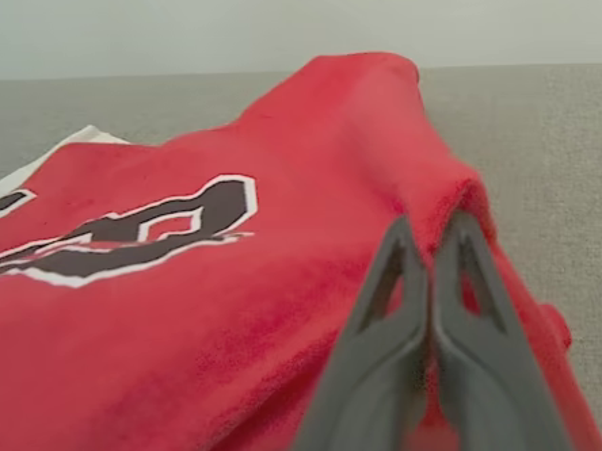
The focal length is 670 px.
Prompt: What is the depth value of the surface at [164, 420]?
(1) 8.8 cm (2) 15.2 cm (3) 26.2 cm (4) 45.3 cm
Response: 2

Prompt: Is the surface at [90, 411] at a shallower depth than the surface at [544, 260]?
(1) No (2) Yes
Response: 2

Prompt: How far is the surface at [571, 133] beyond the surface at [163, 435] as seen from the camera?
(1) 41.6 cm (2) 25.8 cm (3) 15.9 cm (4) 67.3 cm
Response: 3

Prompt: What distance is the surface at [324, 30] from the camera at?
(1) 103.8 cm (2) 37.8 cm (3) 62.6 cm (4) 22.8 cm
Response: 3

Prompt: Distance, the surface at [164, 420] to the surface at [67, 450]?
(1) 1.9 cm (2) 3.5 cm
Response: 1

